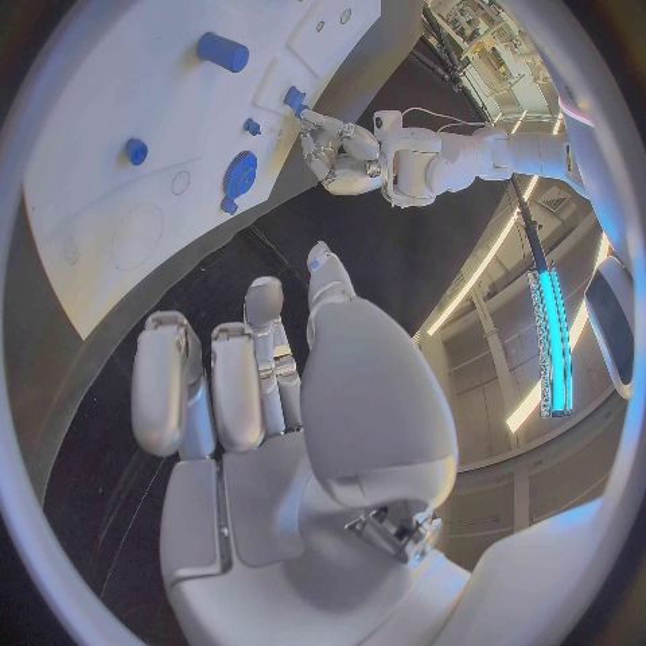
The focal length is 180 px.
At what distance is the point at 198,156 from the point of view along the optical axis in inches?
5.13

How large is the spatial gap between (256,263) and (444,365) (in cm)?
262.8

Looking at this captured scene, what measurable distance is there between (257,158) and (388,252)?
3.294 ft

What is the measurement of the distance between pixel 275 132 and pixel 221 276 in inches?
23.42

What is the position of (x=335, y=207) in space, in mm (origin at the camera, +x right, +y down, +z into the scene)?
(107, -521, 947)

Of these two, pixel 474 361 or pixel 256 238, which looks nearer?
pixel 256 238

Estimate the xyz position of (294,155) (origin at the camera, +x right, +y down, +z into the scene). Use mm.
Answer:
(-51, -299, 338)

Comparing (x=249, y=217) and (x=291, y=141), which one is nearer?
(x=291, y=141)

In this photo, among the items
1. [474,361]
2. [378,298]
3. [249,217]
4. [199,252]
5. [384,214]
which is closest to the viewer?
[199,252]

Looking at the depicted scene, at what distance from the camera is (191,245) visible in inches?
8.92

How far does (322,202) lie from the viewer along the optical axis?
93.3cm

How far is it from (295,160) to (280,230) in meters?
0.54

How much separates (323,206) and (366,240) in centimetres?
30.4

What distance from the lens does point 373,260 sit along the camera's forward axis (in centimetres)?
108.2

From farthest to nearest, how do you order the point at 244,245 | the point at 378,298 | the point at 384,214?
the point at 378,298 > the point at 384,214 > the point at 244,245

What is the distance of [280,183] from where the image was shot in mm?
386

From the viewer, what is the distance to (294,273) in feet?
3.08

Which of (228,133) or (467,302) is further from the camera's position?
(467,302)

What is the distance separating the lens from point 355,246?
104.6 centimetres

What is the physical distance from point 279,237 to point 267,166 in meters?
0.63

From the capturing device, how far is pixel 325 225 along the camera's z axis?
985 mm

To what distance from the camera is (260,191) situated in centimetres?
32.5

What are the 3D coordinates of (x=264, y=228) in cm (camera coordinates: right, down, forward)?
(-25.9, -37.5, 83.0)
